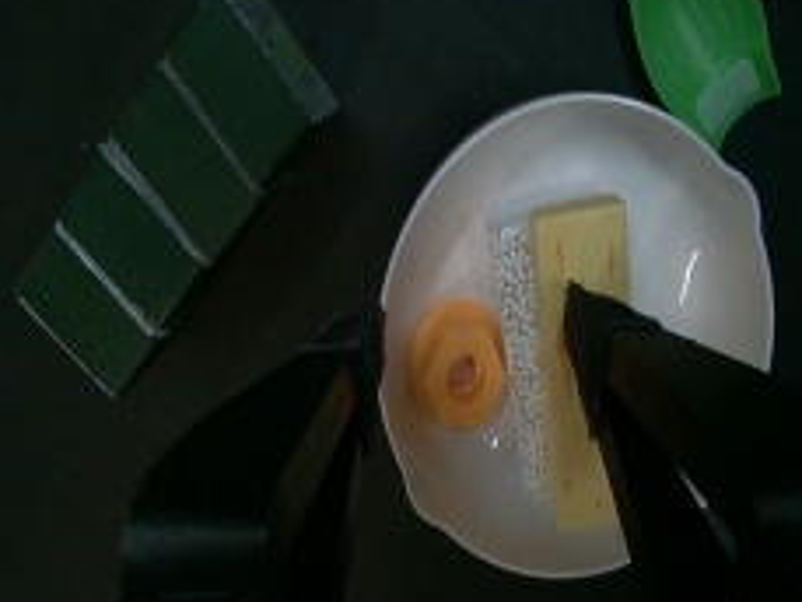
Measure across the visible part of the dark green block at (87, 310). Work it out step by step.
Real size ≈ 1.9 cm
Endpoints: (57, 340), (107, 292)
Size in pixels = sqrt((107 - 57)^2 + (340 - 292)^2) = 69 px
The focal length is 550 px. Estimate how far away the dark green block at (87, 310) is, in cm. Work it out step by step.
Distance = focal length * real size / size in pixels = 550 * 1.9 / 69 = 15.1 cm
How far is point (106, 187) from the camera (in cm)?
14.8
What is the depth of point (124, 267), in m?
0.152
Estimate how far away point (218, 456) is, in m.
0.079
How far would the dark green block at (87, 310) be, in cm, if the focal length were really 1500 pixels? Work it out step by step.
Distance = focal length * real size / size in pixels = 1500 * 1.9 / 69 = 41.3 cm
